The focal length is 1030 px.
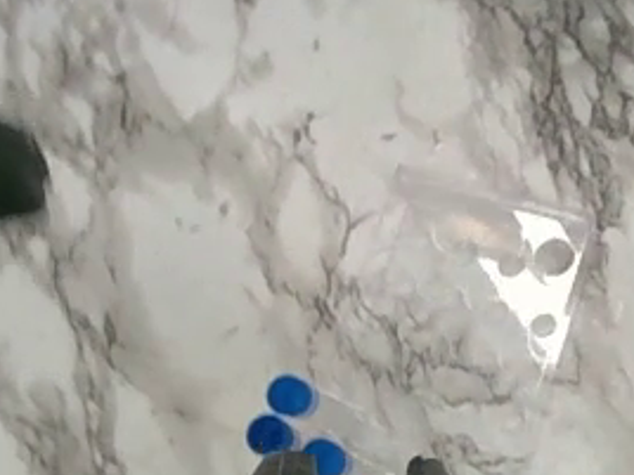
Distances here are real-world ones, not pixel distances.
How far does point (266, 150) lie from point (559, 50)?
0.127 meters

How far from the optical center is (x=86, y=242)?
45.1 centimetres

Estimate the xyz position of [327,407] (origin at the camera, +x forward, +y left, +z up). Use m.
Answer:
(0.396, -0.005, -0.067)

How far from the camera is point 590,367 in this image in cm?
37.4

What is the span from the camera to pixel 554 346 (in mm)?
380

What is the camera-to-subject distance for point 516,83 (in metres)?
0.419

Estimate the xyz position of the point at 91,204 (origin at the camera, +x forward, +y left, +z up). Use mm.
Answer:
(456, 96, 13)

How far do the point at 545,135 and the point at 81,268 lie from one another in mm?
201

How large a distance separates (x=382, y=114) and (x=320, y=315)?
0.088 m

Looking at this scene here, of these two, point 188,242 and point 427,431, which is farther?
point 188,242

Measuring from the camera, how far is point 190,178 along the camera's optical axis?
0.447 metres

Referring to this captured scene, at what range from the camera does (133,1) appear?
0.485 metres

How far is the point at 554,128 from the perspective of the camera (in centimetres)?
40.8

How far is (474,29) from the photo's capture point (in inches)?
17.02

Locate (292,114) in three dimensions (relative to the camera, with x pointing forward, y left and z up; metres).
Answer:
(0.443, 0.009, 0.051)

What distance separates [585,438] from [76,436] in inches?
8.04

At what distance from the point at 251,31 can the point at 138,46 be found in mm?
53

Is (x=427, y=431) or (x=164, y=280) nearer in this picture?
(x=427, y=431)

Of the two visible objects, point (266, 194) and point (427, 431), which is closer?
point (427, 431)

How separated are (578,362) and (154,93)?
21.9cm

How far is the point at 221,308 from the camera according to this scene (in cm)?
42.3
